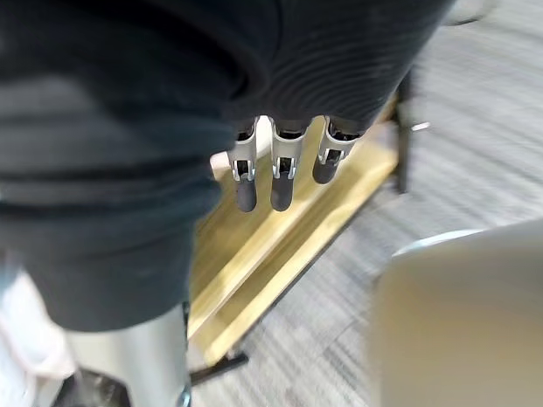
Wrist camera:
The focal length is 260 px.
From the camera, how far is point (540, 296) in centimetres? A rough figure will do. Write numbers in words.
nine centimetres

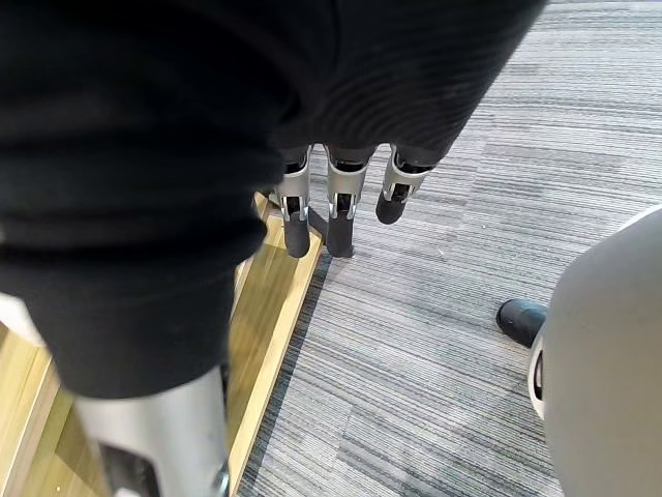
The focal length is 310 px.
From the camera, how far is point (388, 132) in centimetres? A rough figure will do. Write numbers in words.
eight centimetres

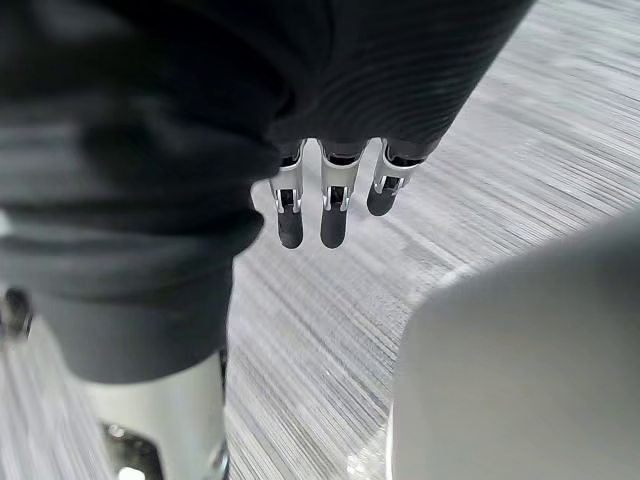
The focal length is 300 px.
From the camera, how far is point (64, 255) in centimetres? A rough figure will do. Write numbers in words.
four centimetres

